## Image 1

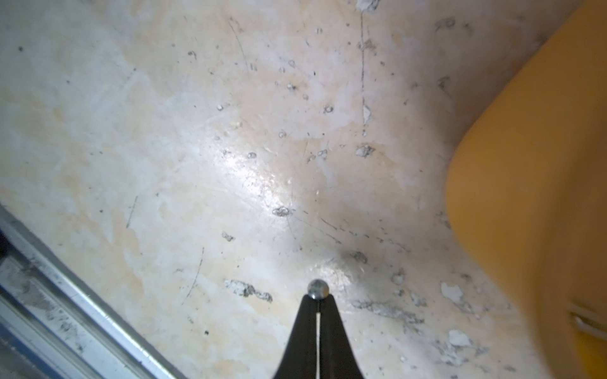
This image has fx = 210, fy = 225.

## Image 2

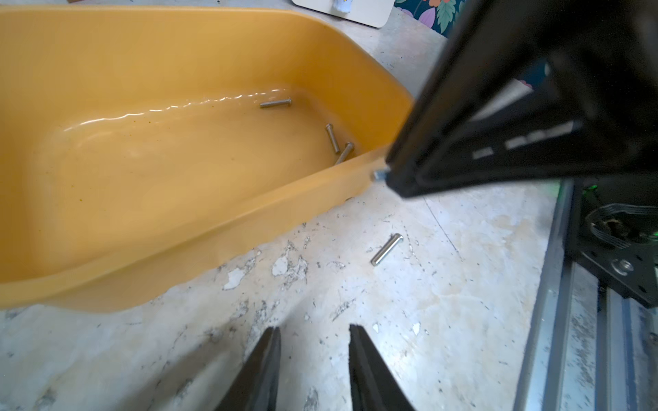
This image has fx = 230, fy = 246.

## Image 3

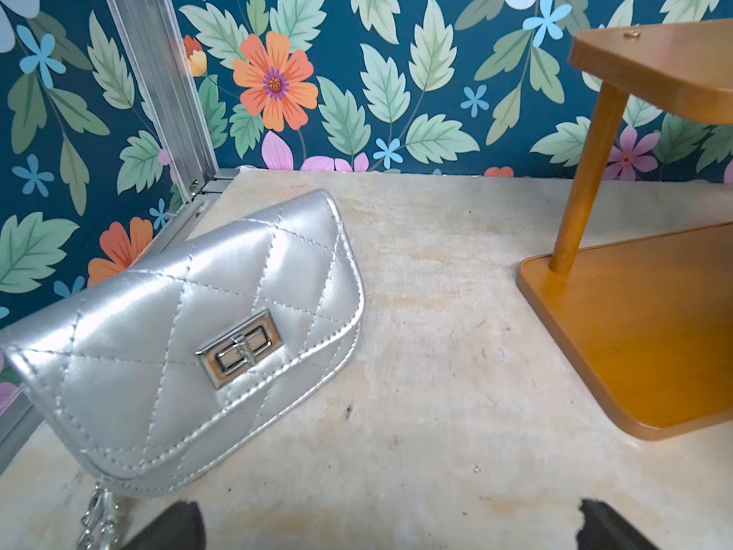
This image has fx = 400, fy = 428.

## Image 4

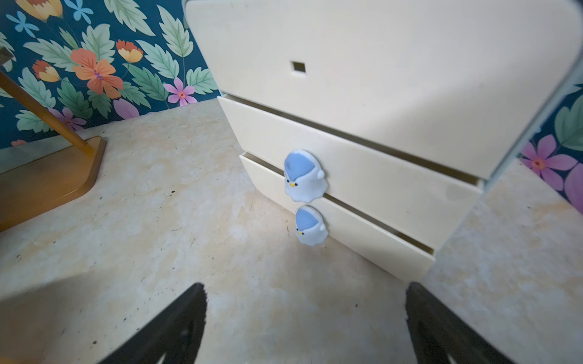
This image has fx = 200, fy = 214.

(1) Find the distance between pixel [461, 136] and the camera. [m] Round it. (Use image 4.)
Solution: The depth of pixel [461, 136] is 0.07 m.
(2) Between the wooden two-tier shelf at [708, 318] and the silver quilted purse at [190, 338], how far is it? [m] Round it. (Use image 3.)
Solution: The segment joining the silver quilted purse at [190, 338] and the wooden two-tier shelf at [708, 318] has a length of 0.29 m.
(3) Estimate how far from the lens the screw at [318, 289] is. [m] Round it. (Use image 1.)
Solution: From where the picture was taken, the screw at [318, 289] is about 0.10 m away.
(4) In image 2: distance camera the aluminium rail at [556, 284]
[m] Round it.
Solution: From where the picture was taken, the aluminium rail at [556, 284] is about 0.20 m away.
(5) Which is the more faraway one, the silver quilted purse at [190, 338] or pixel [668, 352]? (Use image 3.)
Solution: From the camera's viewpoint, the farther of the silver quilted purse at [190, 338] and pixel [668, 352] is pixel [668, 352].
